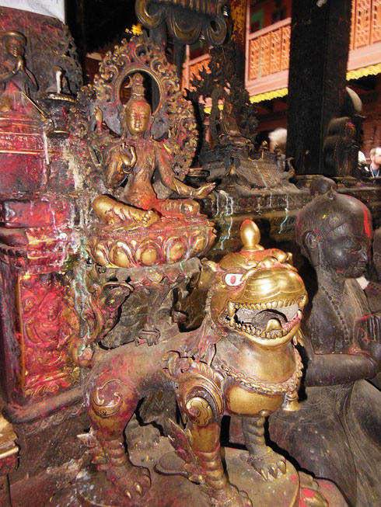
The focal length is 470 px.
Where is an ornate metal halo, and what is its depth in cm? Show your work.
Position in the image: (168, 99)
Endpoints: (113, 50), (193, 155)
Size in the image = √((193 - 113)² + (155 - 50)²) = 132 px
Physical size ≈ 35.0 cm
Distance = focal length · physical size / size in the image = 470 · 35.0 / 132 = 124.6 cm
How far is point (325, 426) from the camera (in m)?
1.359
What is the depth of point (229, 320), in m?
0.969
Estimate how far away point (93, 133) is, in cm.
120.9
